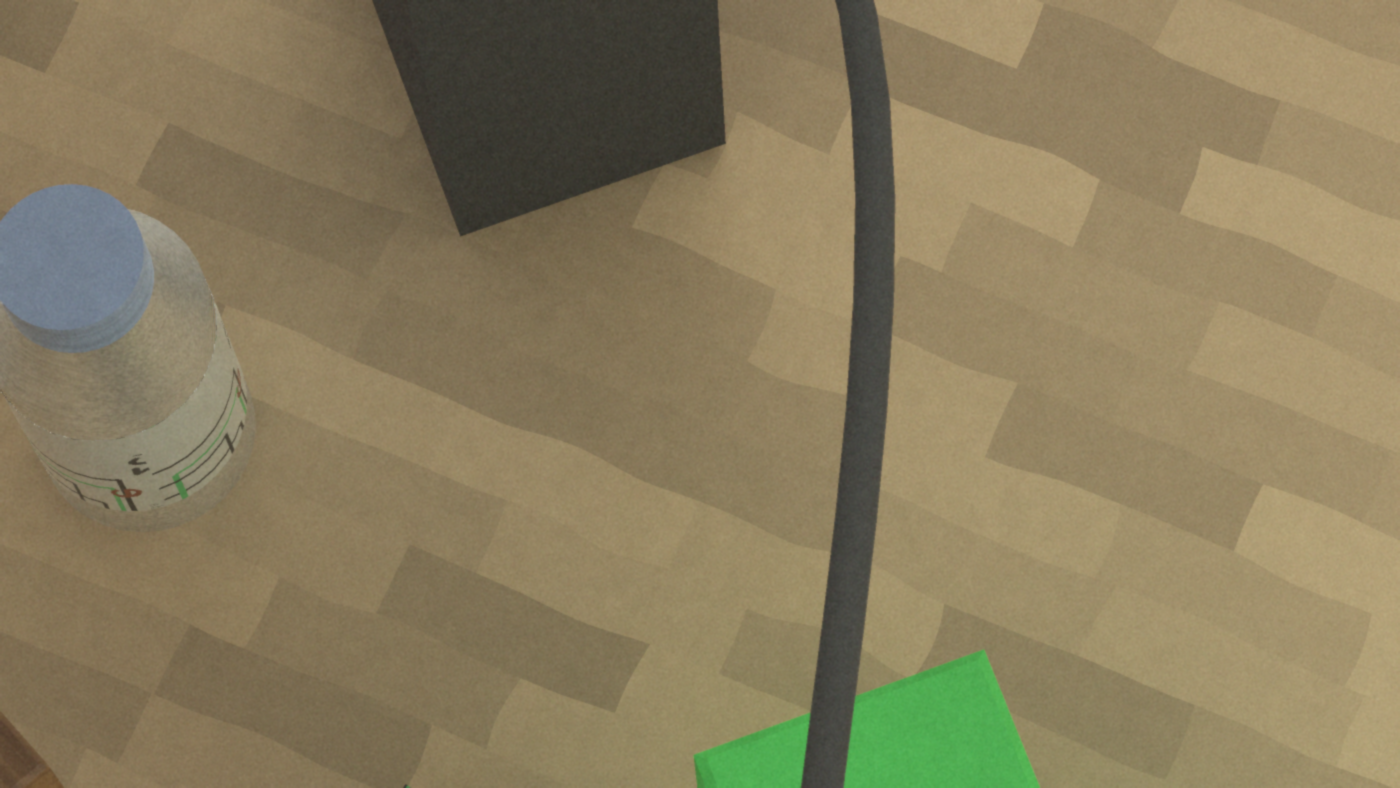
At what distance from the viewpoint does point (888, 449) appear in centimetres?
89.1

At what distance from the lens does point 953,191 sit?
2.986 ft

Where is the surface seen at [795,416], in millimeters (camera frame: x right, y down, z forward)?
(21, 5, 894)

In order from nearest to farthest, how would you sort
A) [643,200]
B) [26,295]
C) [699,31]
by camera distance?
[26,295] < [699,31] < [643,200]

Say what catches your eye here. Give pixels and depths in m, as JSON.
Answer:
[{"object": "bottle", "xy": [119, 361], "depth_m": 0.812}]

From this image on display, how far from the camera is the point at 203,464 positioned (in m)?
0.867

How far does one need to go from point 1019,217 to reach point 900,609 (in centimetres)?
9.3

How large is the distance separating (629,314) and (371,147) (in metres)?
0.070

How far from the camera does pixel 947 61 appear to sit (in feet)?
3.019

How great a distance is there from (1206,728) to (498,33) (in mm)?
208

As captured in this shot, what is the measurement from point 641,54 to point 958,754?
17.2 cm

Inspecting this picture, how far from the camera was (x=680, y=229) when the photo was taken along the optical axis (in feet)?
2.982

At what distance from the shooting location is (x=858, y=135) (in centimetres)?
68.4

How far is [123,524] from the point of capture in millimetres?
885

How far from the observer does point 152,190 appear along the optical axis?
915 millimetres

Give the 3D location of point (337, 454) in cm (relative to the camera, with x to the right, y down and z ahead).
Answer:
(-7.8, 1.3, 89.4)

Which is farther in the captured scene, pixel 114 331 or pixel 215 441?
pixel 215 441

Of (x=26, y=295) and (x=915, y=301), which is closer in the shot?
(x=26, y=295)
